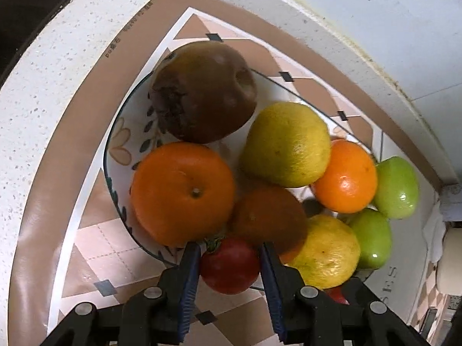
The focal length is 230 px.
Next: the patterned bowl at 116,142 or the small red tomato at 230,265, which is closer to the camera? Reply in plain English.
Out of the patterned bowl at 116,142 and the small red tomato at 230,265, closest to the camera is the small red tomato.
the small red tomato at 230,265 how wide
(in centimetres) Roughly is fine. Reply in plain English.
To fit around the small red tomato at 230,265, the fingers should spread 3 cm.
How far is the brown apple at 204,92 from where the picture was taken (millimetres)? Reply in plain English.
The distance between the lens and the brown apple at 204,92 is 114 mm.
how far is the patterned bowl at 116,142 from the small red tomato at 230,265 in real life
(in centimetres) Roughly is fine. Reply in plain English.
Measured in 3D, the distance from the small red tomato at 230,265 to the patterned bowl at 116,142 is 10 cm.
